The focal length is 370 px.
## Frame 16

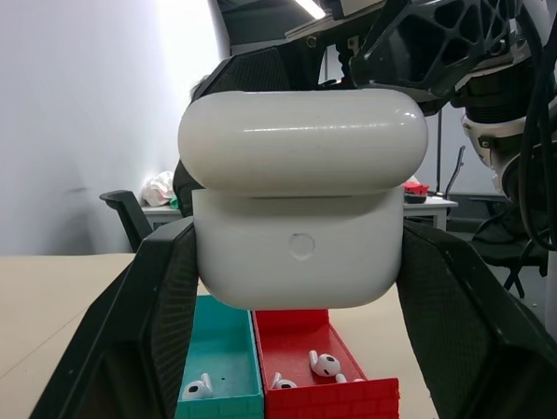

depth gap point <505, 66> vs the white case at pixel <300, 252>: 0.158m
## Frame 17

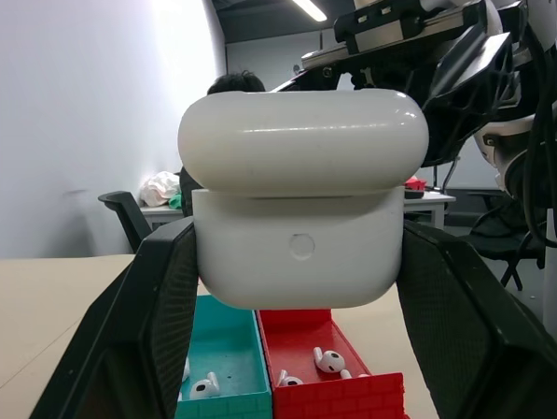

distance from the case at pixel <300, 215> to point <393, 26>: 0.111m
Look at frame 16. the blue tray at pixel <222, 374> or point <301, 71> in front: point <301, 71>
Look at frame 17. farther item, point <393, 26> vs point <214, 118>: point <393, 26>
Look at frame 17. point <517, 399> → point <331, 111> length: 0.062m
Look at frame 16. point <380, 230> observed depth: 0.084m
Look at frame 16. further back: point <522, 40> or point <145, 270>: point <522, 40>
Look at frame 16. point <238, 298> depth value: 0.087m
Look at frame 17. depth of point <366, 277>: 0.085m
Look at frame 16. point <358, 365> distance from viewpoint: 0.301m
